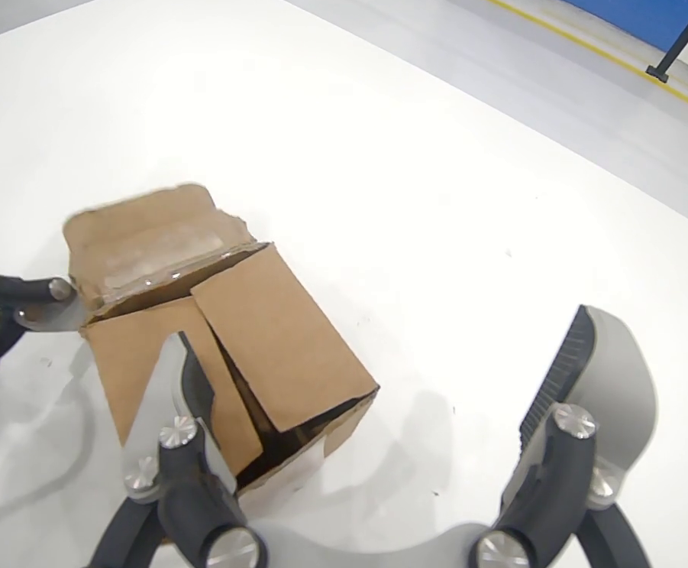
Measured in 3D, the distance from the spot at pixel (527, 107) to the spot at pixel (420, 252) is 186.6 cm.
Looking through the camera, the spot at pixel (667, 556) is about 17.7 cm away.
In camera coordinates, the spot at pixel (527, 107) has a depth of 173.8 cm.
